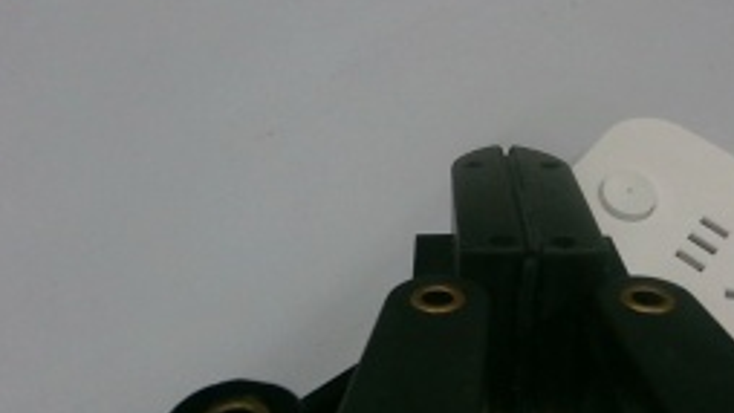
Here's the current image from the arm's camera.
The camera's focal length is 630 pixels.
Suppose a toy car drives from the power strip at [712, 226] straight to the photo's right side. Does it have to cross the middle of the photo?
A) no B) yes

A) no

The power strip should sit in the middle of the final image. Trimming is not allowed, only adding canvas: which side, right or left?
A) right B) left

A) right

